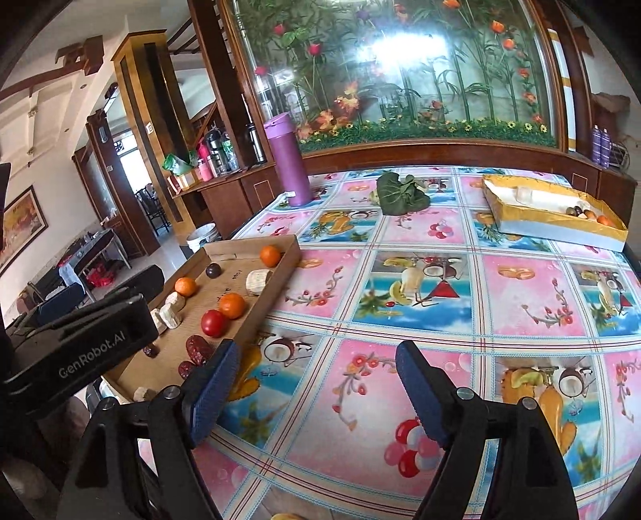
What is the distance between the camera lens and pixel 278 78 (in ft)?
3.66

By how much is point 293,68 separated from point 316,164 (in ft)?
2.10

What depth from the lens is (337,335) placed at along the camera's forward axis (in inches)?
9.33

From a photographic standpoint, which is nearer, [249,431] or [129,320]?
[129,320]

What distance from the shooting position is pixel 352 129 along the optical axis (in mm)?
1201

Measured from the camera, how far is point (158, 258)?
282.5cm

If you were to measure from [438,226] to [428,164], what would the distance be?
3.252ft

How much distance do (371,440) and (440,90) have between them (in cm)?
144.0

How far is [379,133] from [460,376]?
1.33m

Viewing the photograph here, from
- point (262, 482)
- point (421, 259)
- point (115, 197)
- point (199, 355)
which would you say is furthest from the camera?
point (115, 197)

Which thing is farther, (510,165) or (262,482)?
(510,165)

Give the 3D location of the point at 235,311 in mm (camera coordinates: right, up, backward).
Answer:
(-96, -42, -277)

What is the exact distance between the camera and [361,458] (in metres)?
0.14

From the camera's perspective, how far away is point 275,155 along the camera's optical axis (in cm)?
50.0

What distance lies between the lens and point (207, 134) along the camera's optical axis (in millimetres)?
1550

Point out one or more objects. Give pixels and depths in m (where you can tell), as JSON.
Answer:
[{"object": "green leafy vegetable", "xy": [403, 196], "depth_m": 0.405}, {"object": "floral tablecloth", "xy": [441, 300], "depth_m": 0.233}, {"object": "purple bottle", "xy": [289, 160], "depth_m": 0.499}, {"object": "cardboard tray", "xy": [188, 320], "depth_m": 0.307}, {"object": "red tomato", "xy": [213, 323], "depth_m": 0.257}, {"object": "yellow box", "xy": [553, 212]}]

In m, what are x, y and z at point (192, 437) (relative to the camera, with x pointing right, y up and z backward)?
(-0.039, -0.050, -0.057)

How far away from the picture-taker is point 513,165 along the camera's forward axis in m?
0.87
